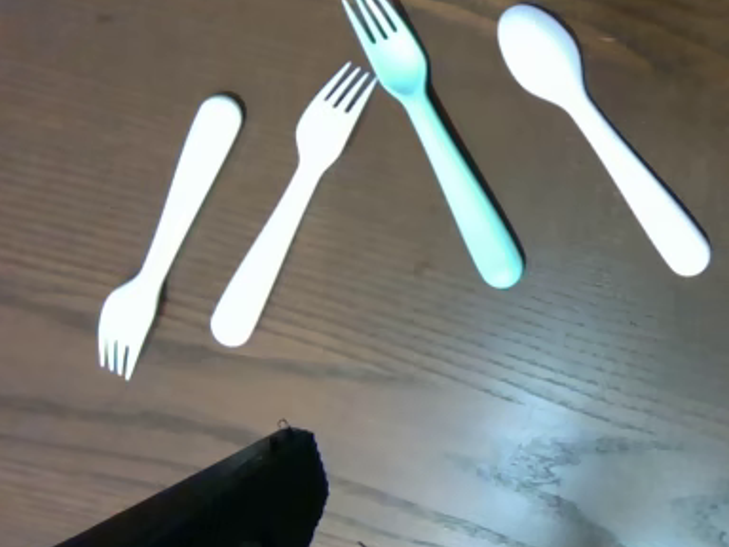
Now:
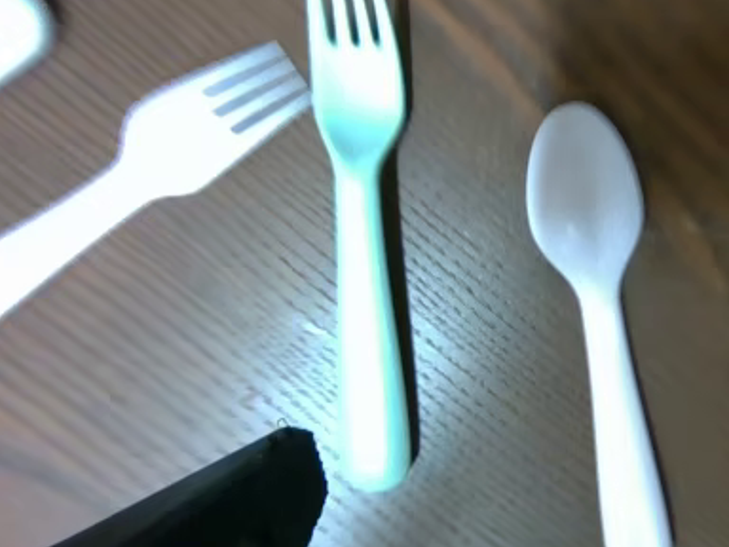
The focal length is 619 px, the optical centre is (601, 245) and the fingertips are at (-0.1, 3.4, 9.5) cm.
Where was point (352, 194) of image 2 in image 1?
[416, 112]
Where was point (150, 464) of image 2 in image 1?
[382, 337]
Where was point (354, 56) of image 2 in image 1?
[386, 43]
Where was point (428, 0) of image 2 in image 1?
out of view
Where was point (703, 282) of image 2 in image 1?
[632, 66]
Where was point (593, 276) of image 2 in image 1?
[567, 94]
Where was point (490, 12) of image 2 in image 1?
out of view
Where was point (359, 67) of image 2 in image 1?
[392, 47]
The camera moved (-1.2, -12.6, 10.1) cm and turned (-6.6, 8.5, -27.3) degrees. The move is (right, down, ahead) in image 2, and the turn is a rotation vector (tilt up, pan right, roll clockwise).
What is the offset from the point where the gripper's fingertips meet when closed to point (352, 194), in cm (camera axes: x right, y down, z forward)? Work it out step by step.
In image 1: (416, 112)
Lens distortion: small
Corrected for the turn = (416, 112) rotated by (6.6, -8.5, 27.3) degrees = (413, -71)
Shift in y = -71 - 194 = -265 px
Pixels from centre = -71 - 245 = -316 px
Depth = (focal length * move down - pixels from centre * move ahead) / shift = (619 * (-12.6) - (-316) * 10.1) / (-265) = (-7799.4 - (-3191.6)) / (-265) = -4607.8 / (-265) = 17.4 cm
Right of the camera = (x - centre x) * depth / focal length = (352 - 601) * 17.4 / 619 = -7.0 cm
Down from the camera = (y - centre y) * depth / focal length = (194 - 245) * 17.4 / 619 = -1.4 cm
Offset = (right, down, depth) - fingertips = (-7.0, -1.4, 17.4) - (-0.1, 3.4, 9.5) = (-6.9, -4.8, 7.9) cm
If I closed now, would that point be between the fingertips? no
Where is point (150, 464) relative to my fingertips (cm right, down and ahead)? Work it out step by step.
In image 1: (382, 337)
Lens distortion: small
Corrected for the turn = (382, 337) rotated by (6.6, -8.5, 27.3) degrees = (273, 131)
Shift in y = 131 - 464 = -333 px
Pixels from centre = 131 - 245 = -114 px
Depth = (focal length * move down - pixels from centre * move ahead) / shift = (619 * (-12.6) - (-114) * 10.1) / (-333) = (-7799.4 - (-1151.4)) / (-333) = -6648 / (-333) = 20.0 cm
Right of the camera ~ -14.8 cm
Down from the camera ~ 7.2 cm
Offset = (right, down, depth) - fingertips = (-14.8, 7.2, 20.0) - (-0.1, 3.4, 9.5) = (-14.7, 3.8, 10.5) cm
If I closed now, would that point be between the fingertips? no
